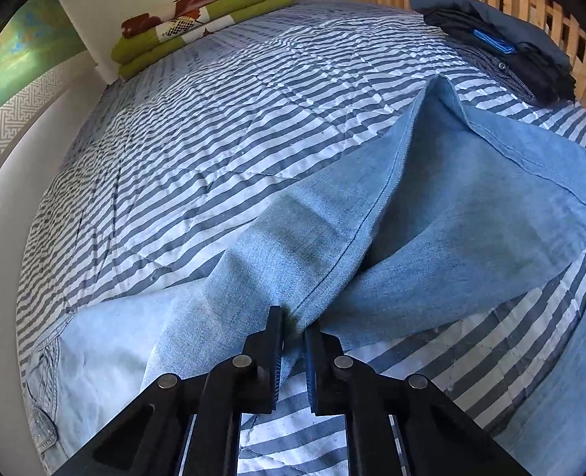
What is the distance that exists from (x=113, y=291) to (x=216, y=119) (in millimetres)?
223

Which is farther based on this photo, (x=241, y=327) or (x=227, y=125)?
(x=227, y=125)

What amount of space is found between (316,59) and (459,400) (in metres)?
0.43

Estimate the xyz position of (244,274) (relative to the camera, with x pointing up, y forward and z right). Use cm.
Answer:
(-2.0, 12.9, -2.7)

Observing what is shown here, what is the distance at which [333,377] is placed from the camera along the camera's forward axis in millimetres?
72

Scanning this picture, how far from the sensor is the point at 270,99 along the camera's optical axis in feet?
0.83

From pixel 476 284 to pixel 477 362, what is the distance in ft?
0.16

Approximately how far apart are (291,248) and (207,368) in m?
0.08

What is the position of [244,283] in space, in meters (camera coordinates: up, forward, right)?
(-0.025, 0.126, -0.026)

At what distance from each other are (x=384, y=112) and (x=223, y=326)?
232mm

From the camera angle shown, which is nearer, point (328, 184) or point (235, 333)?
point (235, 333)

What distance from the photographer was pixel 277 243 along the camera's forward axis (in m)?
0.13

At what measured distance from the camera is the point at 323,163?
18.8 cm

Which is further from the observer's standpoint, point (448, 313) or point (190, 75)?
point (190, 75)

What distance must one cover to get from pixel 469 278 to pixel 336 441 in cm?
11.8

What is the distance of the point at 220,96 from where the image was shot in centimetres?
29.2

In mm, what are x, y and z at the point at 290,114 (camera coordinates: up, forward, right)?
(129, 229, -2)

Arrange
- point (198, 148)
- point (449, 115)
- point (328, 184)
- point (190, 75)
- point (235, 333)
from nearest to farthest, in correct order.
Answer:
1. point (235, 333)
2. point (328, 184)
3. point (449, 115)
4. point (198, 148)
5. point (190, 75)

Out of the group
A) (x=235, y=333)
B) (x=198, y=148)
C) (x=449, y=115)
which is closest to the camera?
(x=235, y=333)

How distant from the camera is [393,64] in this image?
0.839 ft

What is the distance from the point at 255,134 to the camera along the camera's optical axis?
8.80 inches

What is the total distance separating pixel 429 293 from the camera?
11.5 centimetres

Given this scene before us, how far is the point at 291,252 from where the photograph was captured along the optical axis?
125 mm
